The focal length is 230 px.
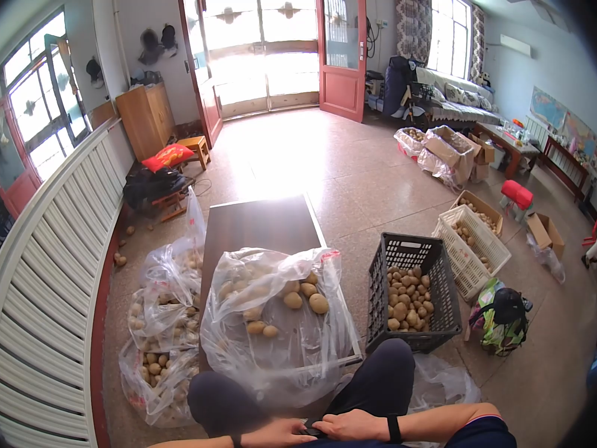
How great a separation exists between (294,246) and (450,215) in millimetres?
950

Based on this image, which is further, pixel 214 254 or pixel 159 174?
pixel 159 174

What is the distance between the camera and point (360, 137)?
2.205m

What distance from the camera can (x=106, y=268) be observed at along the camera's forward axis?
100.3 centimetres

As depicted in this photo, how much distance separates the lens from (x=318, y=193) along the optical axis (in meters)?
1.602

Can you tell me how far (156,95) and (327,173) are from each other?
1.684 meters

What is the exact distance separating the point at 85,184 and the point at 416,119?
310.4cm

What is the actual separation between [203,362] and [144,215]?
128.2 centimetres

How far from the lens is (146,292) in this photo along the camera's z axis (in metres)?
0.906

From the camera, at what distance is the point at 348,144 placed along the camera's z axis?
2121 millimetres

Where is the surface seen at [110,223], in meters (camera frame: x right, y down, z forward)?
(-1.165, -0.008, 1.079)

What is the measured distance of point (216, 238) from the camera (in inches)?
39.07

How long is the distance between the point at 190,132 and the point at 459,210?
8.841 feet

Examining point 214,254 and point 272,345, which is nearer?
point 272,345

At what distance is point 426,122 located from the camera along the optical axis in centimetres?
223.2

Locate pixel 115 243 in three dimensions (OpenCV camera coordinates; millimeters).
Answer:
(-1191, 123, 1143)

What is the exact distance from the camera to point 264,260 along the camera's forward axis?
2.711 feet

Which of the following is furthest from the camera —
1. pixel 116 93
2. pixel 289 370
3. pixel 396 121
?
pixel 396 121

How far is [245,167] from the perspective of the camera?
72.94 inches

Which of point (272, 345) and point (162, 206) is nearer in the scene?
point (272, 345)

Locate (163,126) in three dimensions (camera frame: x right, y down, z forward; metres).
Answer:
(-1.200, -0.888, 1.674)

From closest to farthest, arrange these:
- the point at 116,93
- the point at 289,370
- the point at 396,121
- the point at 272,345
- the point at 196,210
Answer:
the point at 289,370, the point at 272,345, the point at 196,210, the point at 116,93, the point at 396,121

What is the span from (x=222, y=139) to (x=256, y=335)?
7.253 feet
